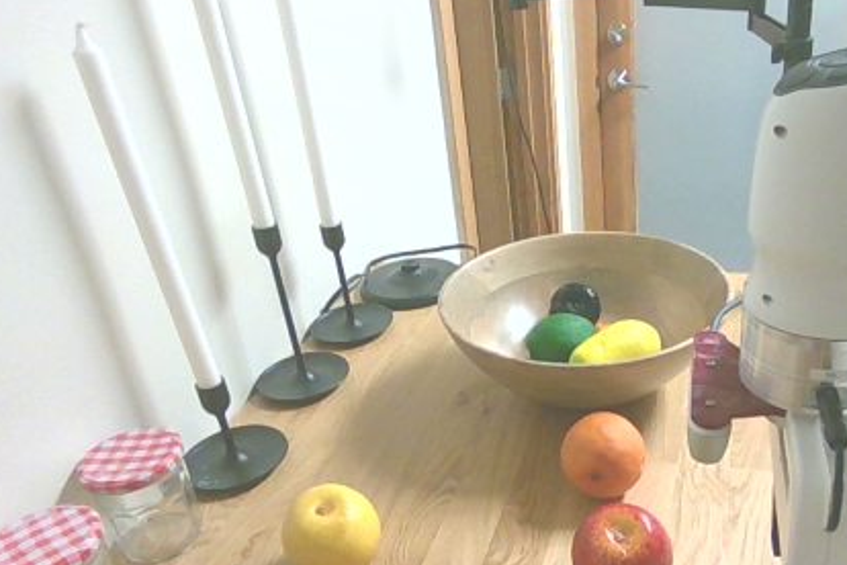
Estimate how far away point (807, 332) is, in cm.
40.7
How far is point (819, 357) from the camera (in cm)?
41.1
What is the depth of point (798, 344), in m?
0.413
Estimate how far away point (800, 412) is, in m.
0.433
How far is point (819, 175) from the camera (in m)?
0.372
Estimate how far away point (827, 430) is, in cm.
39.0
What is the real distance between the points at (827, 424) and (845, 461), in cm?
2.0
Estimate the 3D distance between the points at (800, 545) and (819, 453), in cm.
4.7
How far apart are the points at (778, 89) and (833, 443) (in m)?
0.173
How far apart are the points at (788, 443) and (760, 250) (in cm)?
10.2
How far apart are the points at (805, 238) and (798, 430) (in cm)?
10.1
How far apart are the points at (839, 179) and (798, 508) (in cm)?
15.8
